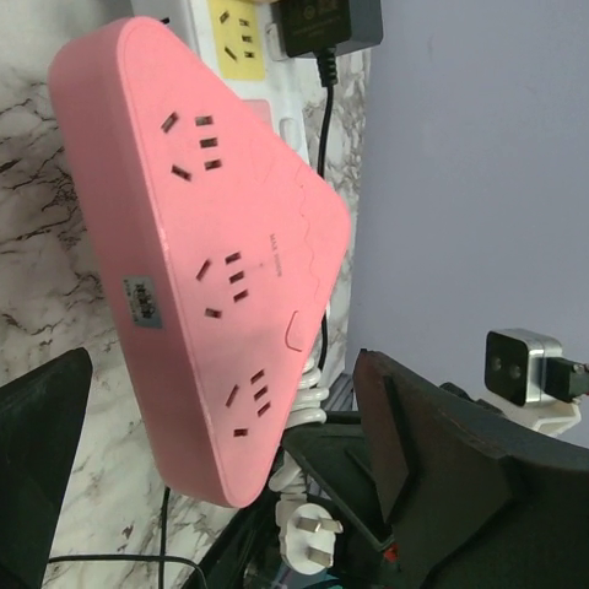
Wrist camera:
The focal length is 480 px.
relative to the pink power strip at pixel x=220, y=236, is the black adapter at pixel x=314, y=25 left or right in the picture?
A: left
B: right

B

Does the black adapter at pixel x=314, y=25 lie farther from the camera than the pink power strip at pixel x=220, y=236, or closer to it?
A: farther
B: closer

A

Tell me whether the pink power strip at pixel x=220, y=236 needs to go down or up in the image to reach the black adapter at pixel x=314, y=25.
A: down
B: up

B

